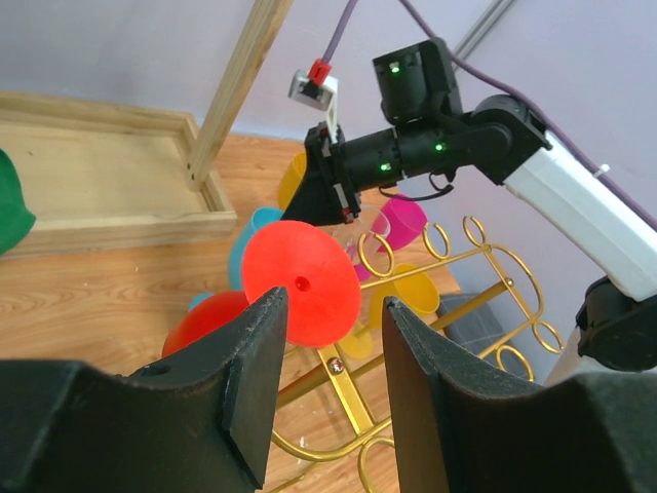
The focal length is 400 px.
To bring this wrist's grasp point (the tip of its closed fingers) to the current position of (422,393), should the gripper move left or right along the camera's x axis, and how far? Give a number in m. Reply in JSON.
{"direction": "right", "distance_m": 0.018}

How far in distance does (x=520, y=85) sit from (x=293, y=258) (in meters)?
0.840

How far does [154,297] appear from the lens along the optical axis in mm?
530

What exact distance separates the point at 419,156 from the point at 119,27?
1.630ft

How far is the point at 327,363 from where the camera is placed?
210 mm

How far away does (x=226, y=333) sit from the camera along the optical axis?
9.9 cm

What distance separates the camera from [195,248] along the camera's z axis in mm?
609

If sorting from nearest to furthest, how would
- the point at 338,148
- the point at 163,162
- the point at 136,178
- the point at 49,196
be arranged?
1. the point at 338,148
2. the point at 49,196
3. the point at 136,178
4. the point at 163,162

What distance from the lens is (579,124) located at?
0.777 meters

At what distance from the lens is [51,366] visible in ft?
0.112

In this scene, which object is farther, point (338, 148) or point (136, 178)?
point (136, 178)

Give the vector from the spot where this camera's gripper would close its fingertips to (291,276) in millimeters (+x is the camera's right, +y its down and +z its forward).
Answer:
(-23, -4, 68)

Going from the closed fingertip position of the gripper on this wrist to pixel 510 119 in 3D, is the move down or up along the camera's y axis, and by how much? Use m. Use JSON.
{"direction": "up", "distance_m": 0.134}

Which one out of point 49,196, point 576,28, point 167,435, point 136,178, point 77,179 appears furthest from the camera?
point 576,28

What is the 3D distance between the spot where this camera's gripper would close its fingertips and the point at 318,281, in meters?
0.077

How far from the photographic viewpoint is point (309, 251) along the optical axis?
0.761 feet

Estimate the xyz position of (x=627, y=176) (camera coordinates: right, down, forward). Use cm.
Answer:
(53.6, -13.5, 72.4)

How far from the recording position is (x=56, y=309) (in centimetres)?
45.8

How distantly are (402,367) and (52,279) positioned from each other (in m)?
0.517

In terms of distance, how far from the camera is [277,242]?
8.69 inches

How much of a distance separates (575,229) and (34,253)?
1.953 ft

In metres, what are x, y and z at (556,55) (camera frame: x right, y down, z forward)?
(0.447, -0.390, 0.796)

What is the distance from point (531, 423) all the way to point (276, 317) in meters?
0.090

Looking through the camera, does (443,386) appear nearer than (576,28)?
Yes

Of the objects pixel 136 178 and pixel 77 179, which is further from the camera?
pixel 136 178

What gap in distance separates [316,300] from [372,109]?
0.863 metres

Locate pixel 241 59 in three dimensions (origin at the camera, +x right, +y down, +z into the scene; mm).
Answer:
(-121, -248, 516)
